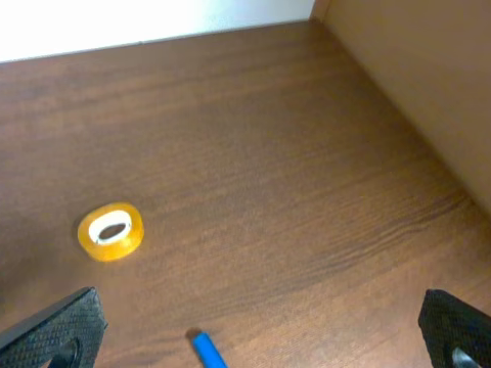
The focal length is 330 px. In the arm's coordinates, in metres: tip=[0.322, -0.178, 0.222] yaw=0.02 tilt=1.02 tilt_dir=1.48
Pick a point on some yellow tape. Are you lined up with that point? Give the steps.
Yellow tape: at (112, 230)
Where the gripper would land if lowered vertically: (217, 367)
Gap right in the picture ~ -0.118 m
Gap up in the picture ~ 0.120 m
Picture right, in the arm's axes = (cos(yaw), sin(yaw)) = (cos(0.02), sin(0.02)) = (1.000, 0.020)
Picture up, in the arm's axes = (-sin(yaw), cos(yaw)) = (-0.020, 1.000)
Move = gap right * picture right + gap up * picture up = -0.118 * (1.000, 0.020) + 0.120 * (-0.020, 1.000) = (-0.120, 0.118) m
Goal = tip + move = (0.322, -0.178) + (-0.120, 0.118) = (0.202, -0.060) m
Distance to move = sqrt((-0.120)**2 + 0.118**2) = 0.168 m
Lined up (within 0.02 m)? 0.168 >= 0.02, so no
